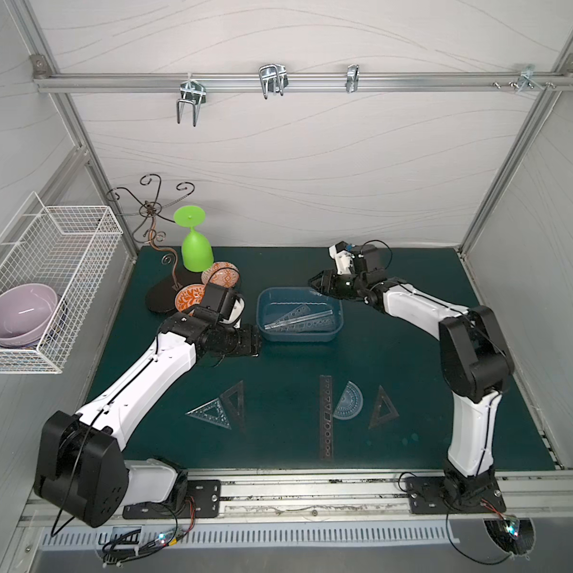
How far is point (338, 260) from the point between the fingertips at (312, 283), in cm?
10.8
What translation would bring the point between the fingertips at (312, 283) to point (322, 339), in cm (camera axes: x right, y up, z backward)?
3.1, -16.1, -3.5
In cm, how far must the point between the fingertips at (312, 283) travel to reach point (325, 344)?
18.1
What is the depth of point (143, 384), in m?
0.484
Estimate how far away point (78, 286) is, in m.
0.653
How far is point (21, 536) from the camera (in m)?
0.720
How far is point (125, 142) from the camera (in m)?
0.949
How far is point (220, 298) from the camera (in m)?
0.646
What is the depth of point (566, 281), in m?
0.830
